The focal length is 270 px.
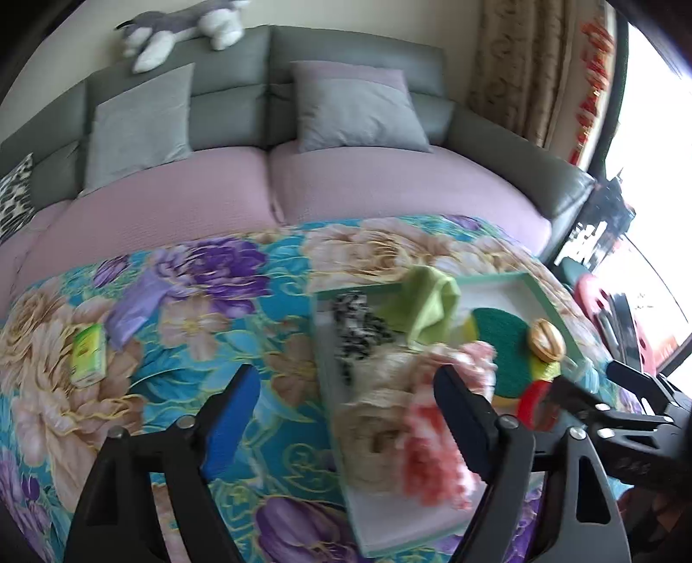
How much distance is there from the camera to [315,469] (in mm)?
171

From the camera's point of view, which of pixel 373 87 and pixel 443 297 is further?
pixel 373 87

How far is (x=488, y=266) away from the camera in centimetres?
35.0

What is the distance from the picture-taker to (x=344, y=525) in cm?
14.3

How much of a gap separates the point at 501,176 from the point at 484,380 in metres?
0.873

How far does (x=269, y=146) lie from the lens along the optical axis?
782 millimetres

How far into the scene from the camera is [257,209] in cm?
44.8

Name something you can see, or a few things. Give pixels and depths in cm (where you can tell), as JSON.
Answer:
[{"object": "floral cloth", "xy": [207, 338], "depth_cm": 23.5}, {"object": "small yellow-green packet", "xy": [88, 354]}]

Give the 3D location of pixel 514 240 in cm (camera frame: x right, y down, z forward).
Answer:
(32.4, -11.1, 42.4)

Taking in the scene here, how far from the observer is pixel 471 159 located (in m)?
0.826

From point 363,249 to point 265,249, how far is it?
0.128 meters

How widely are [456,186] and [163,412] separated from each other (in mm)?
678

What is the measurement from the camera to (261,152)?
29.36 inches

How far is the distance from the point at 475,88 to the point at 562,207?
1.045m

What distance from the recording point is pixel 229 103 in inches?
25.14

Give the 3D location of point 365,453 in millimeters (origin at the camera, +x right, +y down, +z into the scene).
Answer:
(14, 103, 156)

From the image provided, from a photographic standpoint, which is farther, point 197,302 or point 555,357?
point 197,302

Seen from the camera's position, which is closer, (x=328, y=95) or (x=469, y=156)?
(x=328, y=95)
